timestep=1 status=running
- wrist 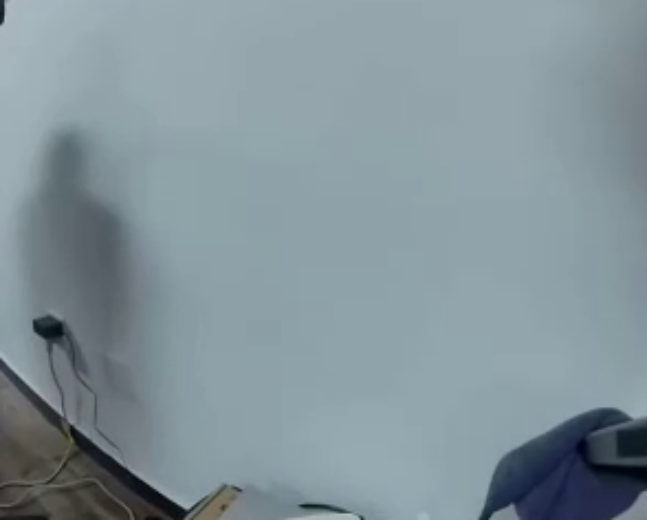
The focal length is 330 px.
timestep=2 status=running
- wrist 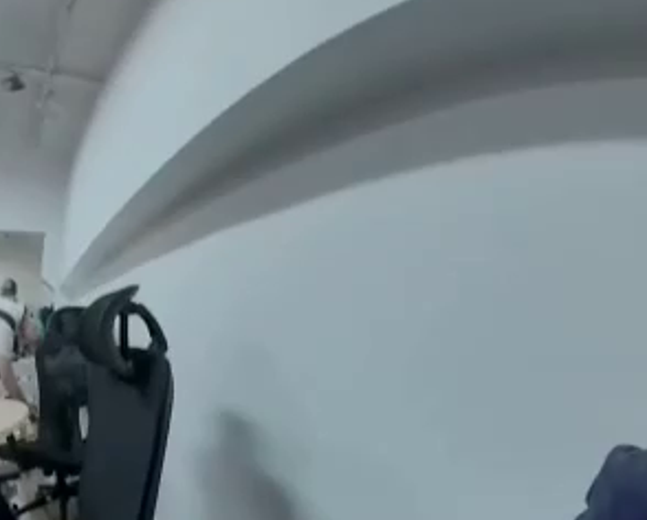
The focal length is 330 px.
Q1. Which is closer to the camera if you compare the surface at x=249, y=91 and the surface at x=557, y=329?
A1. surface at x=557, y=329

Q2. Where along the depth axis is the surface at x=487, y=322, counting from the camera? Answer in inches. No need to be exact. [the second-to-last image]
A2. 13

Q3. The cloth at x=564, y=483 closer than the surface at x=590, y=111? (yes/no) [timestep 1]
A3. yes

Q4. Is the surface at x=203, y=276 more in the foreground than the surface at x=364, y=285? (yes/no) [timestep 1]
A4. no

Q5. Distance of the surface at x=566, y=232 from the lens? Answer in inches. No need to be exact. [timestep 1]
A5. 12

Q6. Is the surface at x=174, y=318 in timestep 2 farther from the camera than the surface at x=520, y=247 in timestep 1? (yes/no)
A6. yes

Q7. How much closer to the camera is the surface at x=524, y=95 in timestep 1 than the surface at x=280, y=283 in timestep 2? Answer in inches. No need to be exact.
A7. 17

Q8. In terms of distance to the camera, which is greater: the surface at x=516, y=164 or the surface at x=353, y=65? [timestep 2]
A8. surface at x=353, y=65

